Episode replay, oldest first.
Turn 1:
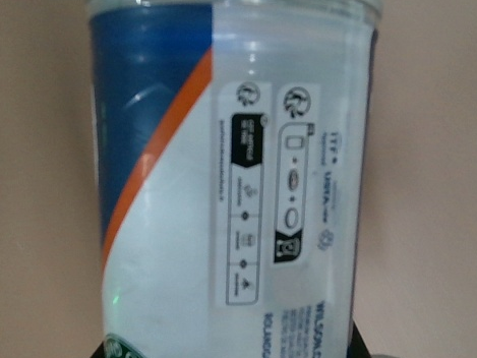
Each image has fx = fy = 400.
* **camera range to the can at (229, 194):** 0.095m
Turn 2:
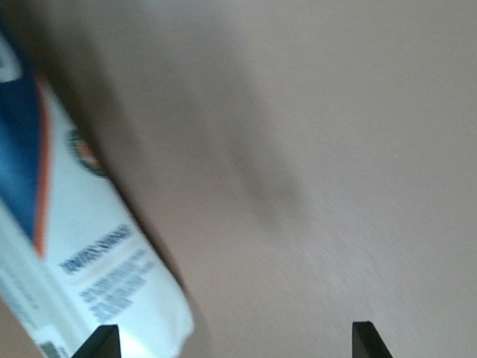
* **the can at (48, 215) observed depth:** 0.200m
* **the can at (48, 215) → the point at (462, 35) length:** 0.257m
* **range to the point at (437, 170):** 0.243m
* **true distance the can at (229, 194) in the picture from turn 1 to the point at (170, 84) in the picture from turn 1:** 0.029m
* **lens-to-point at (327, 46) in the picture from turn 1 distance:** 0.096m
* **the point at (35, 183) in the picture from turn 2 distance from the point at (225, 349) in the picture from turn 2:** 0.155m
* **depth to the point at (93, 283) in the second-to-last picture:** 0.286m
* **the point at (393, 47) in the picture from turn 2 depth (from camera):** 0.236m
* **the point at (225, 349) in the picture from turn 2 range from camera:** 0.259m
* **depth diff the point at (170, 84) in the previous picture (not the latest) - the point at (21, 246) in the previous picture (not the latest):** -0.207m
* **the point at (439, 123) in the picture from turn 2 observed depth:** 0.240m
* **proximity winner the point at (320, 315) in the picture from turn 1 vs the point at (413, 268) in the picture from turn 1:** The point at (320, 315) in the picture from turn 1
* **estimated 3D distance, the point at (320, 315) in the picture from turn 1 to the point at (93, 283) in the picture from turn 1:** 0.224m
